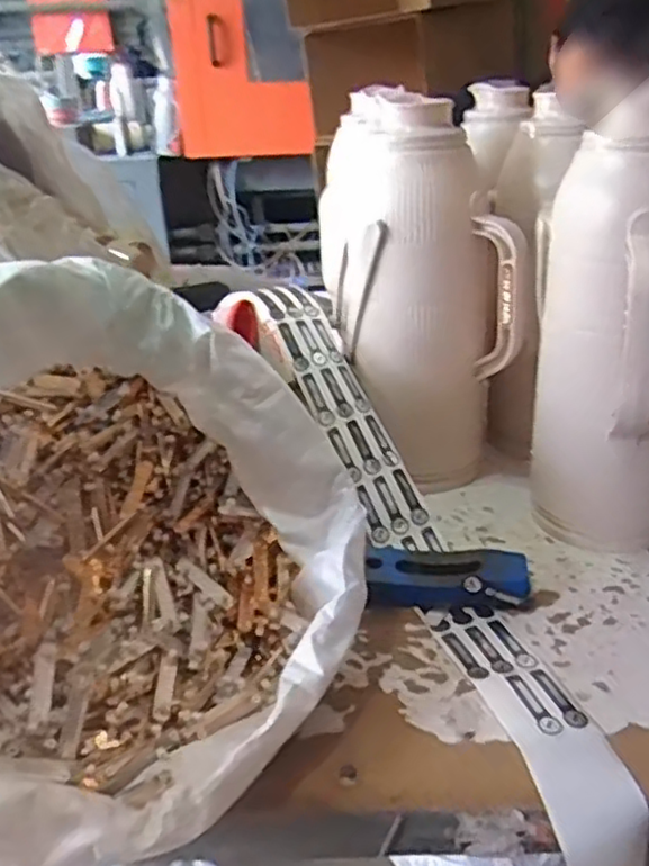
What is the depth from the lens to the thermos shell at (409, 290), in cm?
72.4
